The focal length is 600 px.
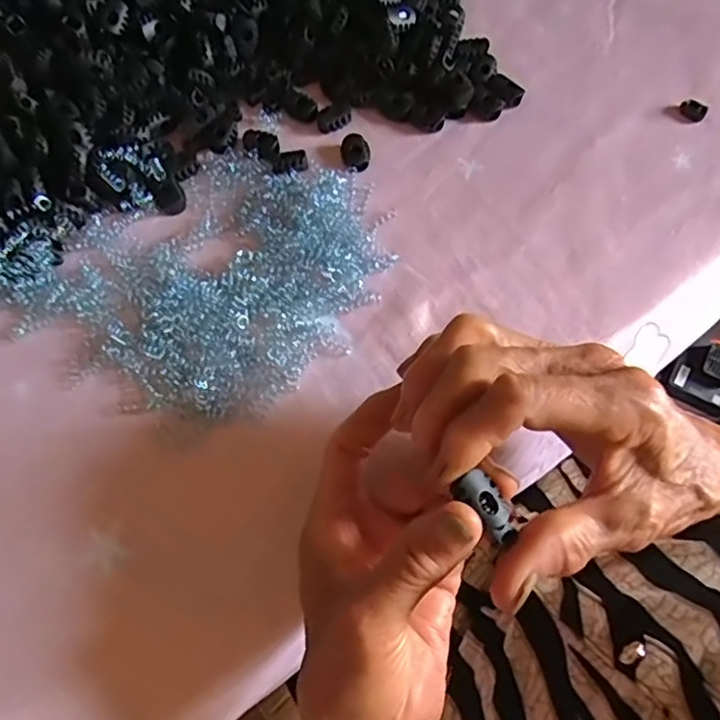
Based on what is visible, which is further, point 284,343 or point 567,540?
point 284,343

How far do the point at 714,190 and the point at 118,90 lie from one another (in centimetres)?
36.1

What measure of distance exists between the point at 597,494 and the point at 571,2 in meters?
0.357

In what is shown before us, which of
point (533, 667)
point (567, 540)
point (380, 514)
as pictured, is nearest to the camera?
point (567, 540)

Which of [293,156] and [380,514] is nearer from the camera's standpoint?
[380,514]

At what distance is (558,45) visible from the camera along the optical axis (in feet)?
1.295

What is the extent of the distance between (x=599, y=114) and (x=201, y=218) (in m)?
0.252

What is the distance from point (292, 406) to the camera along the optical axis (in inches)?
12.27

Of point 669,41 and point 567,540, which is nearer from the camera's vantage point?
point 567,540

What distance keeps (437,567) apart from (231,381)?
0.503 feet

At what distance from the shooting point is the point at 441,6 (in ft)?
1.302

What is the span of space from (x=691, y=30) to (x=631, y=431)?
331 mm

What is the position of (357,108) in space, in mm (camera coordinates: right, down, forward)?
(-2, -159, 377)

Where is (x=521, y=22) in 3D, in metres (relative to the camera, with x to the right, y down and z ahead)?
(0.108, -0.226, 0.401)

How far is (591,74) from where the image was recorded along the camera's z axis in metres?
0.384

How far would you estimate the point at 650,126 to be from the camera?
0.370 m

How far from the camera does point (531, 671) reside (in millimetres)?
301

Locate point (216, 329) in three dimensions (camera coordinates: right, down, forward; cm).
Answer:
(-7.7, -1.6, 32.0)

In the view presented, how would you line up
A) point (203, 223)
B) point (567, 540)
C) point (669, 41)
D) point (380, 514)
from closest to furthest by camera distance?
point (567, 540), point (380, 514), point (203, 223), point (669, 41)

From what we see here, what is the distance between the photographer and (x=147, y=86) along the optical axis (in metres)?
0.365

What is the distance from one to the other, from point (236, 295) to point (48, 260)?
0.368 ft

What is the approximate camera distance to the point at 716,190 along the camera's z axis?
35.1 centimetres

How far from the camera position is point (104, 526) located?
11.52 inches
